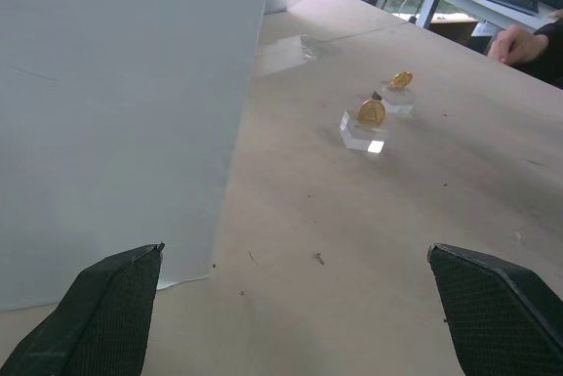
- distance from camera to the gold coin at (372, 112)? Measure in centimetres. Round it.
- 30 cm
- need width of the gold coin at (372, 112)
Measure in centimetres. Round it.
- 2 cm
